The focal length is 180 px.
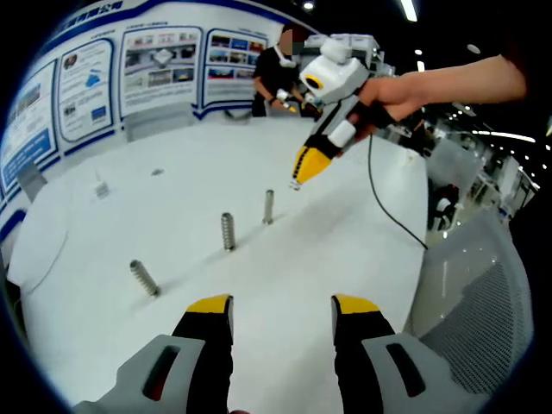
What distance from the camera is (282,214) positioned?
0.32 metres

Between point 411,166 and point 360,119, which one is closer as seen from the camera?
point 360,119

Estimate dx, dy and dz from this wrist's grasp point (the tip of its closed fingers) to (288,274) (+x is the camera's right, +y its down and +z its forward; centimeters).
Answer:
(0.8, 2.1, 10.7)

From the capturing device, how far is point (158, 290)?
0.568ft

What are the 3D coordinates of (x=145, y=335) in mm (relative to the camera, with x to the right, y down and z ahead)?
(-145, 134, 124)

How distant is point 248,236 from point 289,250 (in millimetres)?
64

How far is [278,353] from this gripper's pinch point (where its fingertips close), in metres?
0.09

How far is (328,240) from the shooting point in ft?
0.91

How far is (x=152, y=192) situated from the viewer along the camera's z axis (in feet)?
1.09

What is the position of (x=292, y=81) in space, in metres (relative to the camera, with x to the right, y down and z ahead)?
(0.112, -1.071, 1.236)

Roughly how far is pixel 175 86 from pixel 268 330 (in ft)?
7.54

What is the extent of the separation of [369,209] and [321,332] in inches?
11.39

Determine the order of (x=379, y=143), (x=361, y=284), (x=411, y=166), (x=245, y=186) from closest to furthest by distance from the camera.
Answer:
(x=361, y=284)
(x=245, y=186)
(x=411, y=166)
(x=379, y=143)

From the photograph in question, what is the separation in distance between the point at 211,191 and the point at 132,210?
0.579 feet

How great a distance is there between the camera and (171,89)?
143.1 centimetres

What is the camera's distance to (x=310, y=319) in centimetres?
17.4

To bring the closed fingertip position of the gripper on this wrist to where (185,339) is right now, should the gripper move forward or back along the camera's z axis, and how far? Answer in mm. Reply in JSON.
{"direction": "back", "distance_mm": 62}

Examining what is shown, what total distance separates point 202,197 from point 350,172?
0.43m

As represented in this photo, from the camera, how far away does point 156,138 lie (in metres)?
0.71

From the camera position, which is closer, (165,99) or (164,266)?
(164,266)

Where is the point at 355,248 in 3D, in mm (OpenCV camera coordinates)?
(121, 59, 268)

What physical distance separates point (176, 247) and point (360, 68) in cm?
34.7

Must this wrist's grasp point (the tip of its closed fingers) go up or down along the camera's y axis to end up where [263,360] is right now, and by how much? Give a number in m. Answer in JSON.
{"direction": "down", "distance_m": 0.085}

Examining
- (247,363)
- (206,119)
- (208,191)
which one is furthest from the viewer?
(206,119)

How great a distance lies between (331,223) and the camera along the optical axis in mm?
313

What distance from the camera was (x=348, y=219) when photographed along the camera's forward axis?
329 millimetres

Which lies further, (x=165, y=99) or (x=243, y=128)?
(x=165, y=99)
